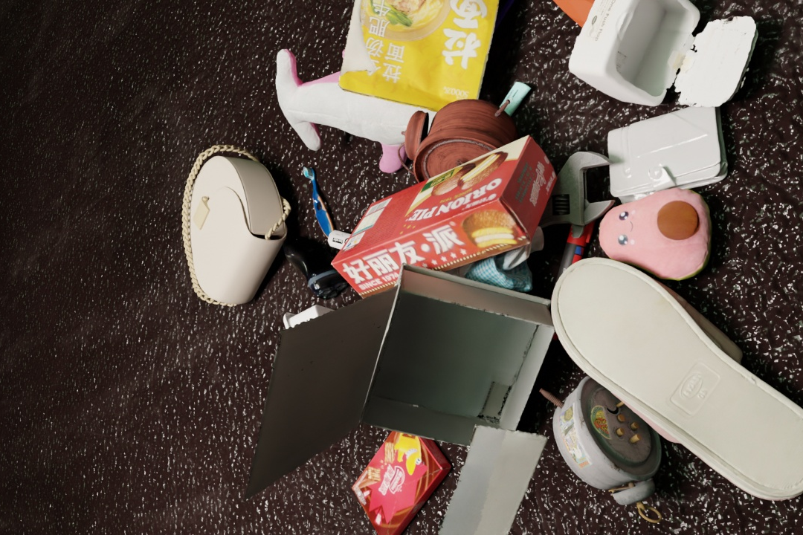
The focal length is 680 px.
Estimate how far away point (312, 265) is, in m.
0.958
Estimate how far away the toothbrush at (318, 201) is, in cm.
101.5
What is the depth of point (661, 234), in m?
0.630
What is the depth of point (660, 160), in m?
0.656
